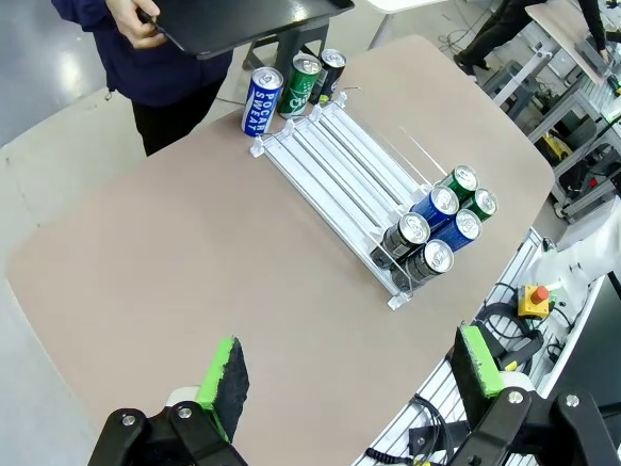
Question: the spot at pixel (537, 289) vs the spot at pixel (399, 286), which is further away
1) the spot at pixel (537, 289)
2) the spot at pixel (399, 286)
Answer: 1

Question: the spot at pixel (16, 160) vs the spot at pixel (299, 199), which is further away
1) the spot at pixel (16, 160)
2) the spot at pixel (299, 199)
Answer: 1

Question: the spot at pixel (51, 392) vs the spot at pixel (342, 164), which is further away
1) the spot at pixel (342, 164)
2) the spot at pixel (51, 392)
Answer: 2

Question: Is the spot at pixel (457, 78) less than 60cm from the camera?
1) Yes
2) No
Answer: 2

